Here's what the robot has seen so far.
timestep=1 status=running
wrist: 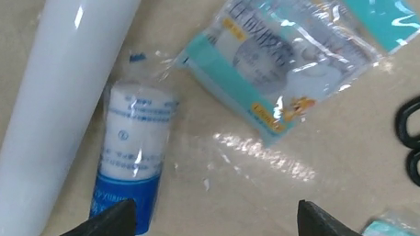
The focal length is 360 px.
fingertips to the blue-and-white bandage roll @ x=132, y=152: 5.1 cm
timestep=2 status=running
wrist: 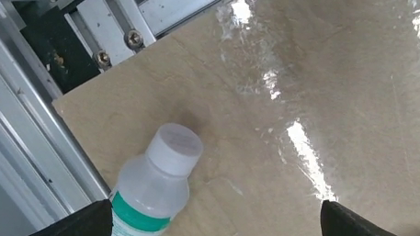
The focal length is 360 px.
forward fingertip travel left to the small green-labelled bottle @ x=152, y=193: 3.8 cm
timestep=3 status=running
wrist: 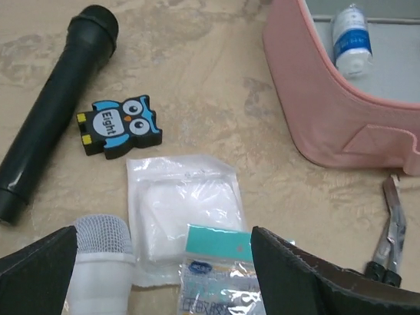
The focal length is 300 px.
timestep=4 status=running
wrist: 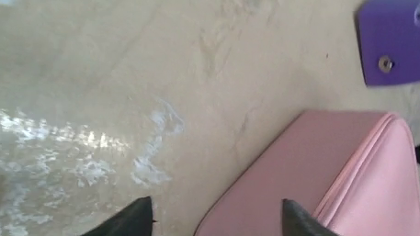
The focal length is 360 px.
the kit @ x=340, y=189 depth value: 24.5 cm
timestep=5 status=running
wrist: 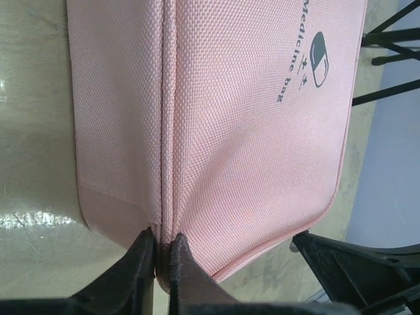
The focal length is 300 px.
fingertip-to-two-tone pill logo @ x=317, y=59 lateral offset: right by 9.9 cm
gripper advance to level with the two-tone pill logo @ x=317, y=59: 11.0 cm
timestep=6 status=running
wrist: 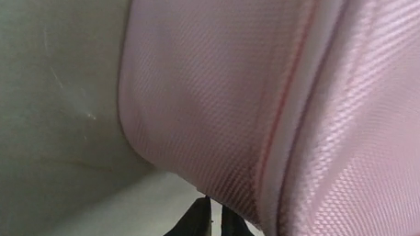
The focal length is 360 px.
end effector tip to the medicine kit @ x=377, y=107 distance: 8.4 cm
